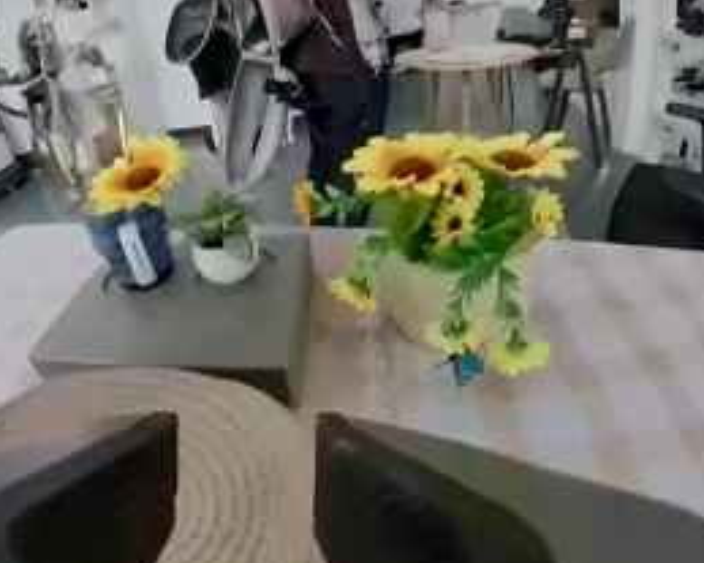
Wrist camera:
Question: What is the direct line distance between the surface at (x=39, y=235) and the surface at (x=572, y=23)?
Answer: Approx. 5.937 metres

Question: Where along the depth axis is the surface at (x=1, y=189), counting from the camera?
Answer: Approx. 2.823 metres

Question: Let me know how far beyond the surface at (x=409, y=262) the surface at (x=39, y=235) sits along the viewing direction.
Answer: Approx. 0.270 metres

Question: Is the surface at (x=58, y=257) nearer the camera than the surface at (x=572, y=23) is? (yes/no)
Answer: Yes

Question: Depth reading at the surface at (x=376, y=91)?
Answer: Approx. 1.131 metres

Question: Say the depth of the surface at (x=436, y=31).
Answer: Approx. 4.625 metres

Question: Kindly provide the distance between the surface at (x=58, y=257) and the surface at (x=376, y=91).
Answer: Approx. 0.959 metres

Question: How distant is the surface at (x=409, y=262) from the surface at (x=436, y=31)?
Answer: Approx. 5.377 metres

